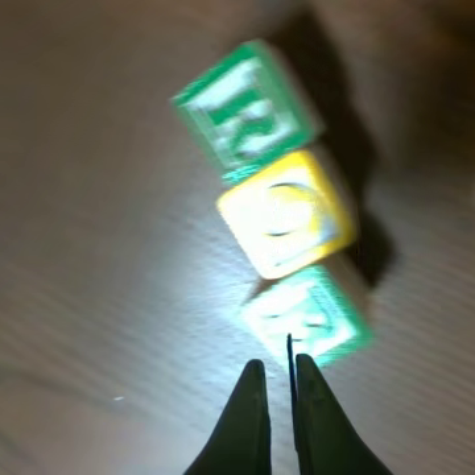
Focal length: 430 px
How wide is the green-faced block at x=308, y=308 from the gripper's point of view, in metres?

0.036 metres

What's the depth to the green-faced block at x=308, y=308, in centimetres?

13.0 centimetres

